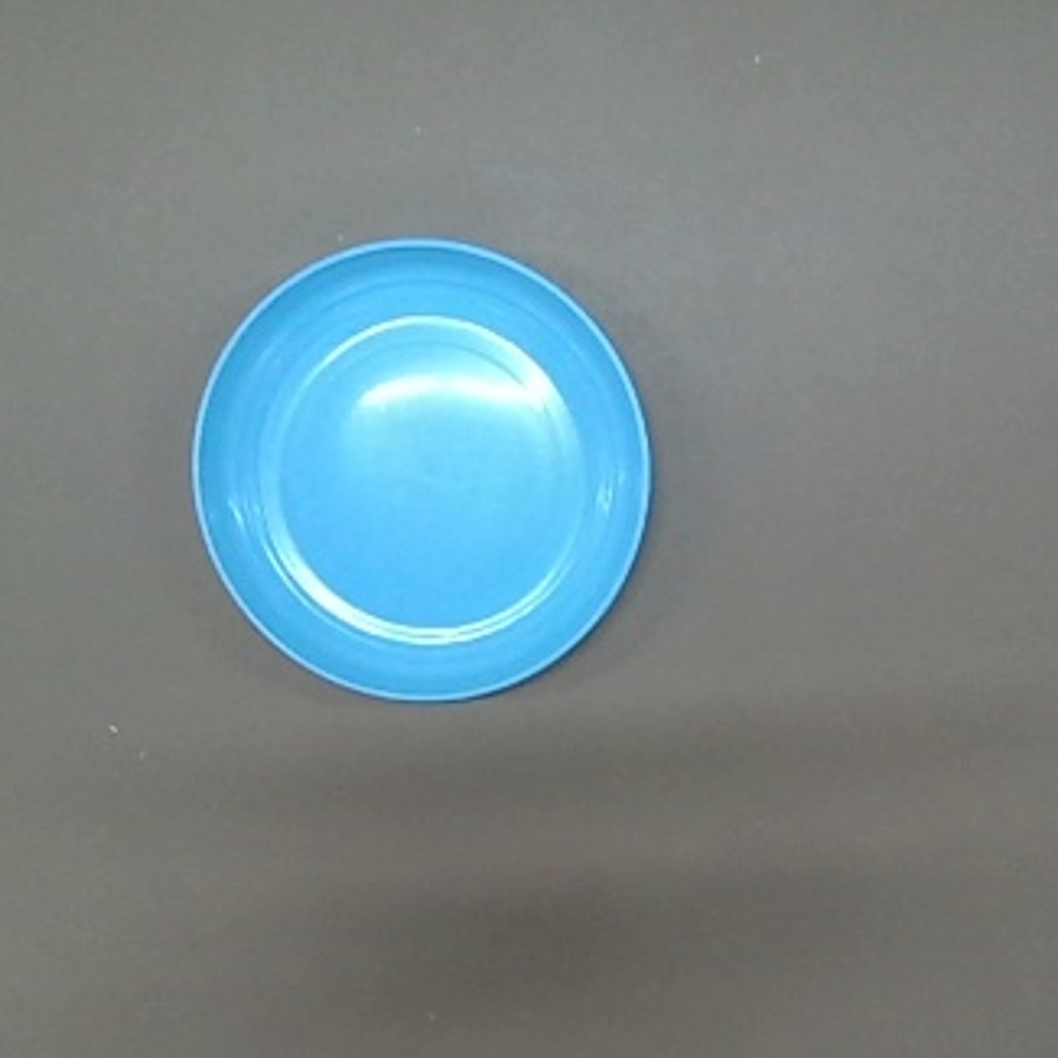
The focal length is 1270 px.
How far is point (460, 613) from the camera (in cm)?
57.3
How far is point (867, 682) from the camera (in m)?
0.583
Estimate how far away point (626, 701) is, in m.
0.585
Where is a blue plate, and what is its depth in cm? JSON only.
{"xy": [424, 450], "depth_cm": 56.3}
